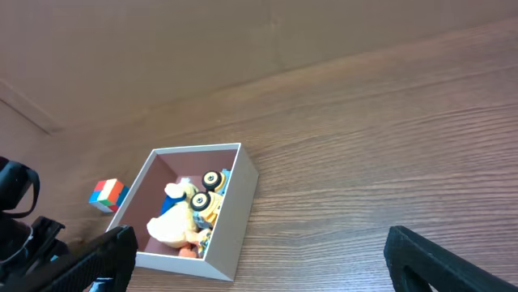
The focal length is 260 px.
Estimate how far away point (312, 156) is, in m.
0.482
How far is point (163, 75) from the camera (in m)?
0.728
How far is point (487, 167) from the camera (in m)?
0.364
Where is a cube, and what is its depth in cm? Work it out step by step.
Pixel: (110, 191)
Edges: (100, 208), (117, 180)
Apparent size = sqrt((117 - 100)^2 + (208 - 180)^2) = 33 px
Physical size: about 6.8 cm
Distance = focal length * physical size / apparent size = 260 * 6.8 / 33 = 53.6 cm
